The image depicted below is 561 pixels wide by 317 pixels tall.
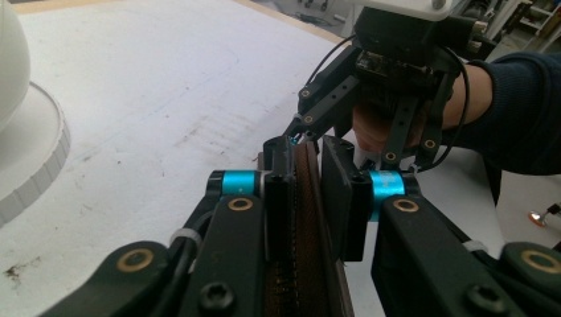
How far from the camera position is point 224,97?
28.0 cm

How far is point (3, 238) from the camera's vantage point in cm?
13.9

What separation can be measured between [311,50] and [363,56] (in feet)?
0.885

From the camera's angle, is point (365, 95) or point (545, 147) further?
point (545, 147)

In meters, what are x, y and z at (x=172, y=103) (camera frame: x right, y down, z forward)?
(-0.095, -0.048, 0.251)

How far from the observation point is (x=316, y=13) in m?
3.130

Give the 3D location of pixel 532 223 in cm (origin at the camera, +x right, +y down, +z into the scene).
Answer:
(128.1, 33.3, 145.0)

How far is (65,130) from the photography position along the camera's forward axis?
18.8 cm

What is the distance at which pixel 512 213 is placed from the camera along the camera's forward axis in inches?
58.17

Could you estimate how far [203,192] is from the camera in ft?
0.624

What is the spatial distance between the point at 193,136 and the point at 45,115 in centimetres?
9.5

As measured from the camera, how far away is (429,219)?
6.7 centimetres

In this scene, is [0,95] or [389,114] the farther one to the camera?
[389,114]

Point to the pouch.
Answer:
[307,198]

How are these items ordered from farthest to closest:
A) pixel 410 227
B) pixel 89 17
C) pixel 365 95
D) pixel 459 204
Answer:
pixel 89 17 → pixel 459 204 → pixel 365 95 → pixel 410 227

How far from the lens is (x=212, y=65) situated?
0.320 metres

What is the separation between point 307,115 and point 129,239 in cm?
12.6

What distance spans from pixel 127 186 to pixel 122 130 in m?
0.056
